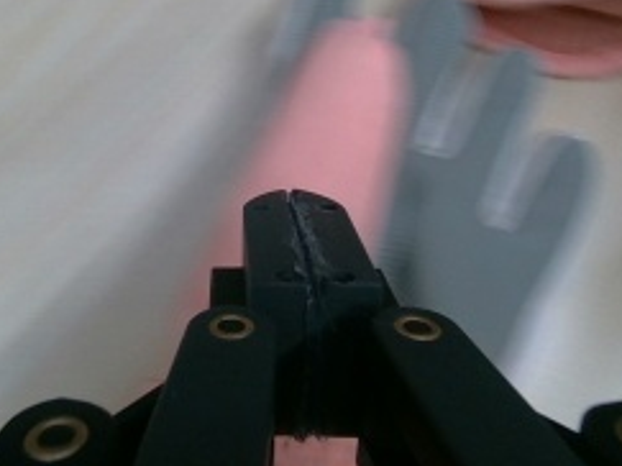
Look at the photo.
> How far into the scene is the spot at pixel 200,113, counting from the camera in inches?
7.4 inches
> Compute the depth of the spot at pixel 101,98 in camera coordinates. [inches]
7.1 inches
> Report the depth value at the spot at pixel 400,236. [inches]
7.4 inches
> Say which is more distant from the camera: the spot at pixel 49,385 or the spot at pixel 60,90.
the spot at pixel 60,90
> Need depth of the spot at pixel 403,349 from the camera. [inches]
2.8 inches
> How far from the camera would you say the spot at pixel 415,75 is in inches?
7.8 inches
